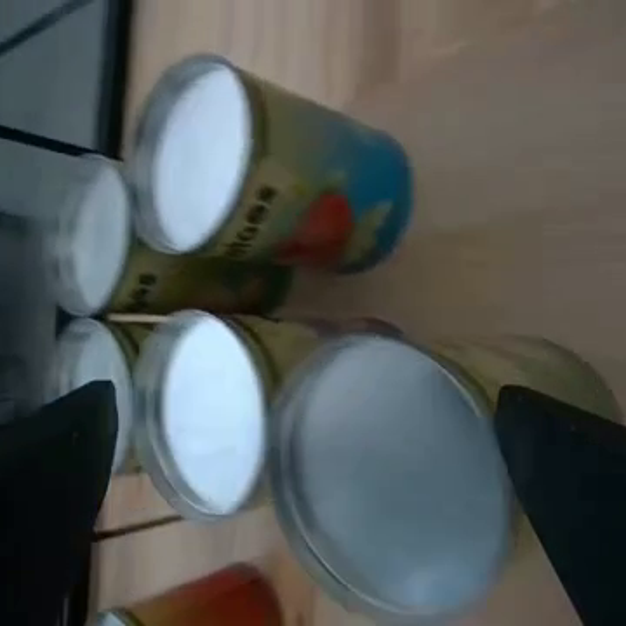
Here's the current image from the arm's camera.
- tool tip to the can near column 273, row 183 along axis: 9cm.
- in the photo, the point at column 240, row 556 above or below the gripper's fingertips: Below.
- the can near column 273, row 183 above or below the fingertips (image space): Above.
